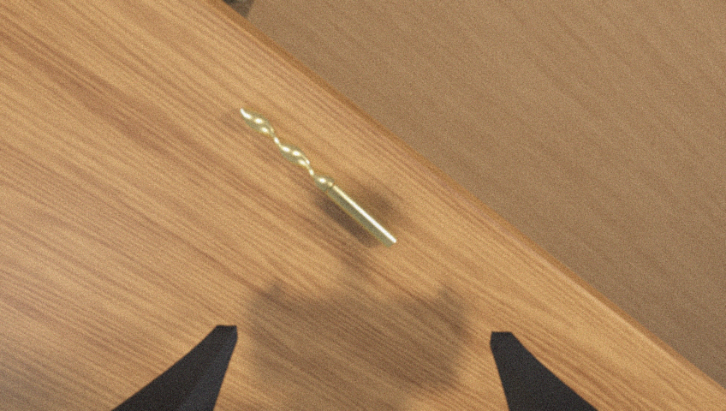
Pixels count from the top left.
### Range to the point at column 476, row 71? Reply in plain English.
I'd estimate 96.0cm.

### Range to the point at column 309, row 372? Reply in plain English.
I'd estimate 26.3cm.

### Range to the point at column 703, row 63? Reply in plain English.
I'd estimate 94.5cm.

